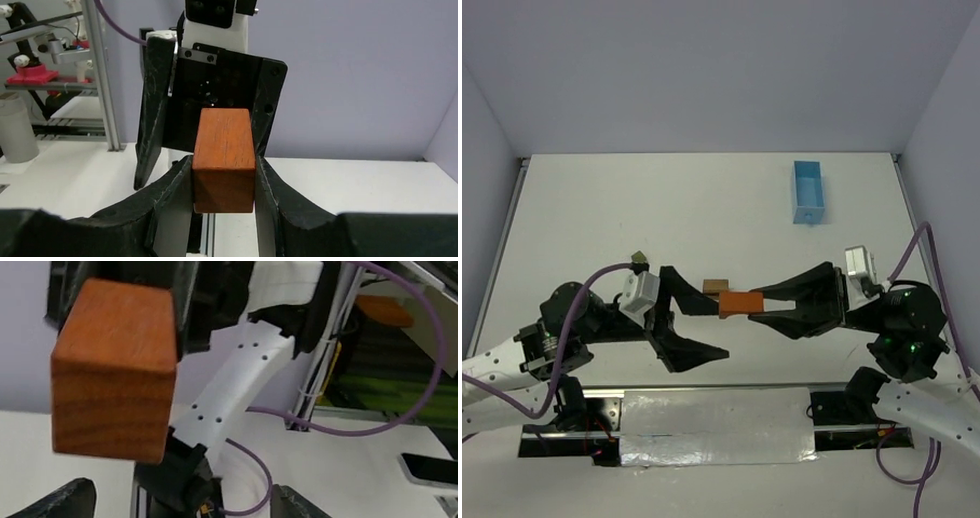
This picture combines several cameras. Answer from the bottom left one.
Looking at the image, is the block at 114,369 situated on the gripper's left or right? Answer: Going by the photo, left.
